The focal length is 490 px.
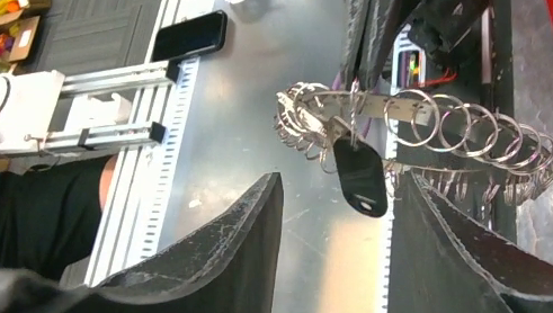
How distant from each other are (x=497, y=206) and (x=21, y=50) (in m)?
2.604

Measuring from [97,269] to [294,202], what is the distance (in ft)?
1.113

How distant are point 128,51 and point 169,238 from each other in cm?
169.2

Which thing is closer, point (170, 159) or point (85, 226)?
point (170, 159)

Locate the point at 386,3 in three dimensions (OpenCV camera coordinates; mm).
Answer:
(36, -50, 154)

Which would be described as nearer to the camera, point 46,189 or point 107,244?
point 107,244

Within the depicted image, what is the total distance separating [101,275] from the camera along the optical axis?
0.778 metres

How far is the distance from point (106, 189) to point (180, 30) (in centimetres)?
30.7

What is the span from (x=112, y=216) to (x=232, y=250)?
76.2 centimetres

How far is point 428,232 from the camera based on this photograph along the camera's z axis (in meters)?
0.098

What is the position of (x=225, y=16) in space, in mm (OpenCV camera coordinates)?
(-82, -235, 818)

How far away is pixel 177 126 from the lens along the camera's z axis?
2.628ft

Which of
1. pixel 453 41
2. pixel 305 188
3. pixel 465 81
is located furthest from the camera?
pixel 305 188

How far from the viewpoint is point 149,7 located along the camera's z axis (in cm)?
229.4

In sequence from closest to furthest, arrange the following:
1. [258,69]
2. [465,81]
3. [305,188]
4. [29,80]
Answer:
[465,81], [305,188], [258,69], [29,80]

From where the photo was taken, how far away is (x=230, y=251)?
91mm

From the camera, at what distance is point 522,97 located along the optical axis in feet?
1.760

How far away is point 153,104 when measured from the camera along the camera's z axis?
2.768ft

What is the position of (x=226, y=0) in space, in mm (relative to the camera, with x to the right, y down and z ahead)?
(-83, -268, 838)

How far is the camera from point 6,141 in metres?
0.917

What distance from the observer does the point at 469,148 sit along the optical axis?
182 mm
